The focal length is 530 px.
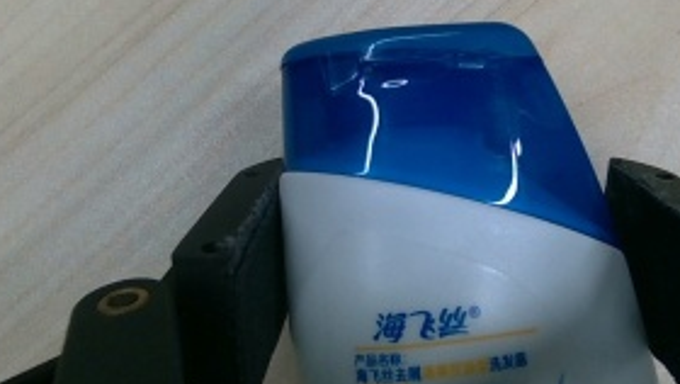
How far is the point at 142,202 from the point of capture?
0.379ft

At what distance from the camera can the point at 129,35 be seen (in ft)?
0.386

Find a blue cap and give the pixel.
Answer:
(438, 113)

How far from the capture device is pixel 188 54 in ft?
0.379

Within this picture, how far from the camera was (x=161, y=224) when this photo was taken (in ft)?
0.377

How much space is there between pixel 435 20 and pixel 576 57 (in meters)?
0.031

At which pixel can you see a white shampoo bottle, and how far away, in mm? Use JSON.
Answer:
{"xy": [462, 317], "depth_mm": 69}

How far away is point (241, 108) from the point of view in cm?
11.4

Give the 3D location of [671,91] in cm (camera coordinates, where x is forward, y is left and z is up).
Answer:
(10.2, -7.0, 2.1)

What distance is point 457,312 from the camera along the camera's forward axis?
70mm

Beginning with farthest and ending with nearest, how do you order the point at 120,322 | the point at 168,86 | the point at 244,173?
the point at 168,86 > the point at 244,173 > the point at 120,322

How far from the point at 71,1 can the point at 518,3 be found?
9.7 cm

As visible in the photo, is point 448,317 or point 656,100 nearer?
point 448,317

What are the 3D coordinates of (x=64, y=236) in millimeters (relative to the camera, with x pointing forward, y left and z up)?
(117, 56, -9)

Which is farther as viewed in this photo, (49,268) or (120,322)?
(49,268)

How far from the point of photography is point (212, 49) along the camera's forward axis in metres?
0.115

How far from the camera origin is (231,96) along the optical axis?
0.114m
